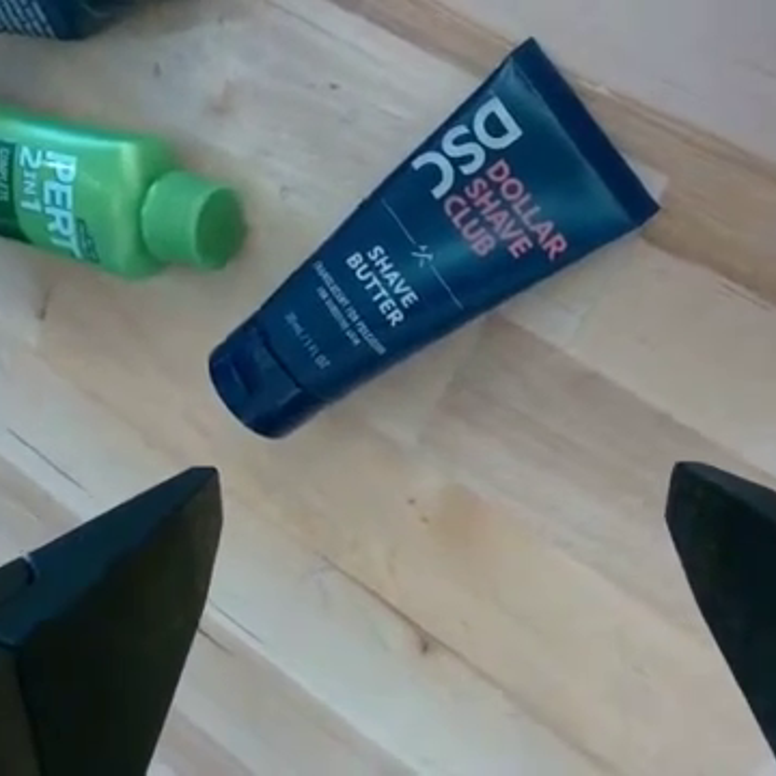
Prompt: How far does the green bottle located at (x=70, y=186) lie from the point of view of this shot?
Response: Its depth is about 6.7in.

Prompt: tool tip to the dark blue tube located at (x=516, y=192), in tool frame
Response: 0.6in right, 1.7in up and 2.4in forward to get there.

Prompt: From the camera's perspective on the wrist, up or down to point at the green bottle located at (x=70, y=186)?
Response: Head up to aim at the green bottle located at (x=70, y=186).

